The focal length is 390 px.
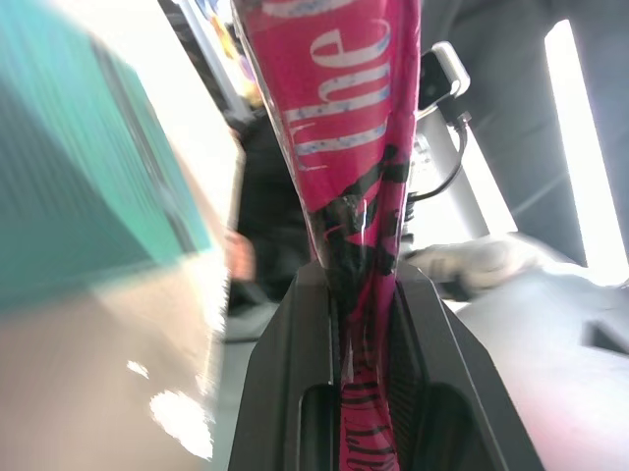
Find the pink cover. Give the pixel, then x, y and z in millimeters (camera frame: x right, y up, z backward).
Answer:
[358, 197], at (7, 6, -62)

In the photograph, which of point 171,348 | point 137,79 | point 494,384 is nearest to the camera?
point 494,384

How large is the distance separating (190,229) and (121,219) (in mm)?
95

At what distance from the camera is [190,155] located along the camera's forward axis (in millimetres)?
378

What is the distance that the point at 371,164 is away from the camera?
6.1 centimetres

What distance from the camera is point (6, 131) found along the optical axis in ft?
0.498

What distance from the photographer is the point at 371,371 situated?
0.078m

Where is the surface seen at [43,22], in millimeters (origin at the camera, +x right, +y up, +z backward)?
(-149, 119, -208)

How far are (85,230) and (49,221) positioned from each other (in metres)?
0.022

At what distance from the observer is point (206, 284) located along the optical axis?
0.301m

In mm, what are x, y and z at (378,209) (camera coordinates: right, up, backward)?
(11, 5, -65)

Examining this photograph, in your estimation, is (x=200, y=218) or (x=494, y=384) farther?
(x=200, y=218)

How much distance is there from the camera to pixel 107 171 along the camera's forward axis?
21.8 centimetres

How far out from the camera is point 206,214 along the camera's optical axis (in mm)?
360

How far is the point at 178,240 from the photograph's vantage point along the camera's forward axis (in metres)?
0.279

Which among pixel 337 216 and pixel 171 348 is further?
pixel 171 348

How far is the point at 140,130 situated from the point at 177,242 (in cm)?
8.8

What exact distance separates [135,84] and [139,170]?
0.309 ft
